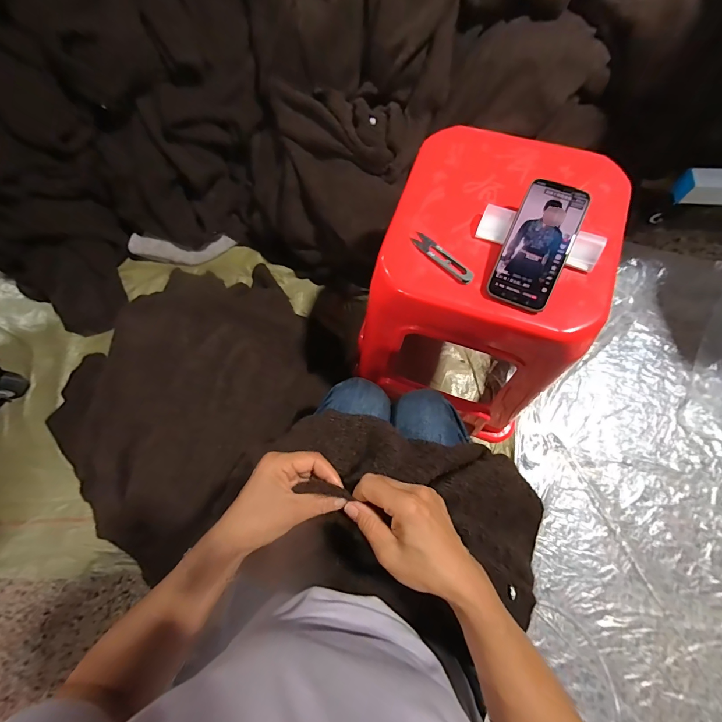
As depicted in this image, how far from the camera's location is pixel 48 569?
2.909 feet

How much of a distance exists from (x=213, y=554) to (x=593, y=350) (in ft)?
3.278

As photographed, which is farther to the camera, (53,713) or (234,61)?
(234,61)

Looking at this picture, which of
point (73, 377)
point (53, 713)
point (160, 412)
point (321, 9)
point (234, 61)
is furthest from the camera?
point (73, 377)

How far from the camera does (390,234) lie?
49.5 cm

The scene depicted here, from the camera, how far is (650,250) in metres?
1.041

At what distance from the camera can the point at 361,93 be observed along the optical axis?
2.718 ft

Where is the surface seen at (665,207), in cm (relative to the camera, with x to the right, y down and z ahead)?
(85.2, -43.0, 99.8)

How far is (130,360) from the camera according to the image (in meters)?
0.690

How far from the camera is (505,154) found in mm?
523

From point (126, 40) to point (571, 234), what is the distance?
3.507 feet

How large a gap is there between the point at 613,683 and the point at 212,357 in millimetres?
1049

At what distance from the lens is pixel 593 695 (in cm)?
73.4

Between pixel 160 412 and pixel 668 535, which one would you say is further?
pixel 668 535

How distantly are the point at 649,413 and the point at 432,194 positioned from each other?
0.807 m

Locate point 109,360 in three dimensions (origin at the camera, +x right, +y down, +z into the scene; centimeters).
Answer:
(-51.1, -0.2, 72.3)

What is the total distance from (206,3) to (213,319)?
775 millimetres

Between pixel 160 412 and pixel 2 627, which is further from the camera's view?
pixel 2 627

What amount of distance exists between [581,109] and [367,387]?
895 millimetres

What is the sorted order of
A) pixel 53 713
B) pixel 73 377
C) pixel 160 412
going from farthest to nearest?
pixel 73 377
pixel 160 412
pixel 53 713

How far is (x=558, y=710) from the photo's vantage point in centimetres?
29.4

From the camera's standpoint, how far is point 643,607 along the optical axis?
0.766 metres

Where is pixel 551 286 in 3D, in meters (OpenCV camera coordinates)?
(0.234, -0.092, 0.439)
